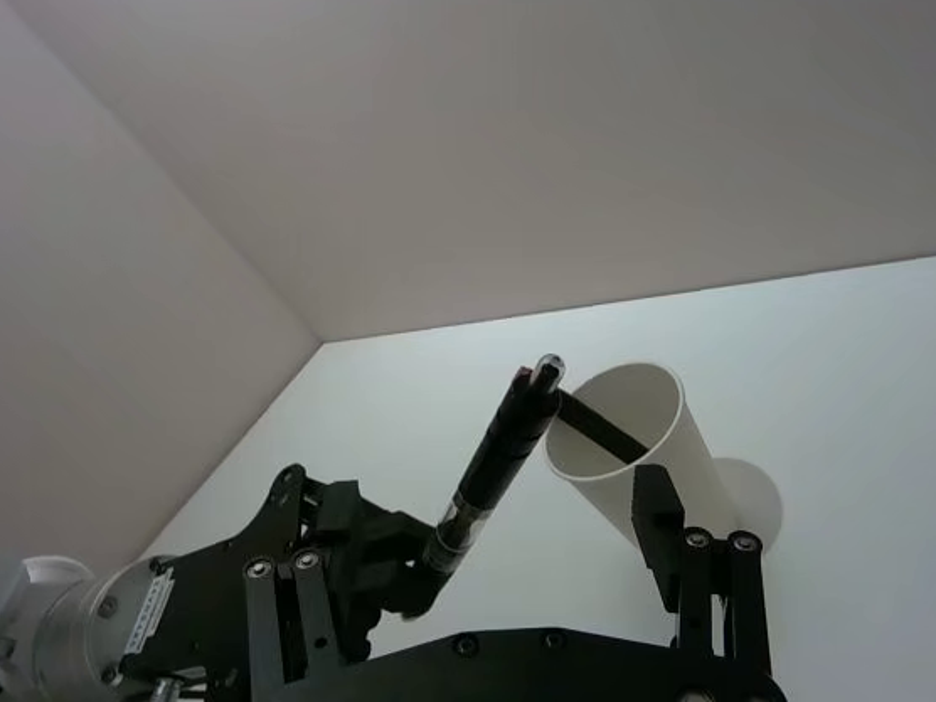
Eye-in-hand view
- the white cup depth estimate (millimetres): 406
